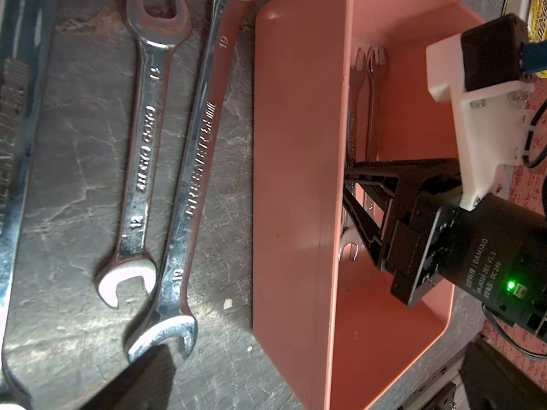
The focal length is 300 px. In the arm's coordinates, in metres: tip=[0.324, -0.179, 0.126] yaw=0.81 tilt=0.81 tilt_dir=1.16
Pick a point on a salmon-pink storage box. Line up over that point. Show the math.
Salmon-pink storage box: at (383, 2)
Where the gripper would land: (181, 248)
Error right in the image ≈ 0.115 m
Error up in the image ≈ 0.132 m
Image right, in the arm's axes = (cos(yaw), sin(yaw)) = (cos(0.81), sin(0.81)) = (0.689, 0.724)
Image up, in the arm's axes = (-sin(yaw), cos(yaw)) = (-0.724, 0.689)
Move = error right · image right + error up · image up = 0.115 · (0.689, 0.724) + 0.132 · (-0.724, 0.689) = (-0.016, 0.174) m
Target = tip + move = (0.324, -0.179) + (-0.016, 0.174) = (0.308, -0.005) m
Length of the move = √((-0.016)² + 0.174²) = 0.175 m
Lined up before moving (within 0.02 m)? 0.175 ≥ 0.02, so no
